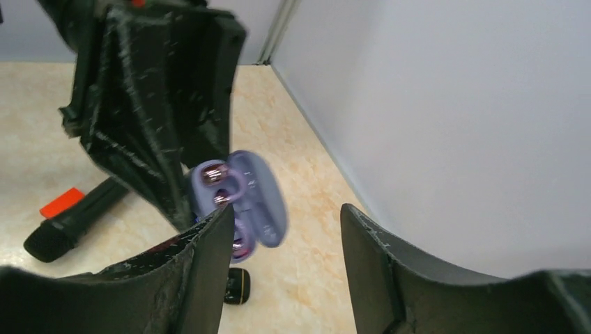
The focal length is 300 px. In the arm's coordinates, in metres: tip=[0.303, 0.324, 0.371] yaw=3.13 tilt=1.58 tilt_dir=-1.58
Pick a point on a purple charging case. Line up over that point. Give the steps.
Purple charging case: at (259, 208)
Going straight down, the gripper lands at: (256, 248)
Error right in the picture ≈ -0.005 m
Error up in the picture ≈ 0.017 m
Picture right, in the arm's axes = (cos(yaw), sin(yaw)) = (cos(3.13), sin(3.13)) = (-1.000, 0.012)
Picture up, in the arm's axes = (-sin(yaw), cos(yaw)) = (-0.012, -1.000)
Move = error right × picture right + error up × picture up = -0.005 × (-1.000, 0.012) + 0.017 × (-0.012, -1.000) = (0.005, -0.017) m
Goal = tip + move = (0.303, 0.324) + (0.005, -0.017) = (0.308, 0.307) m
Distance to move = √(0.005² + (-0.017)²) = 0.018 m
Already lined up (within 0.02 m)? 0.018 < 0.02, so yes
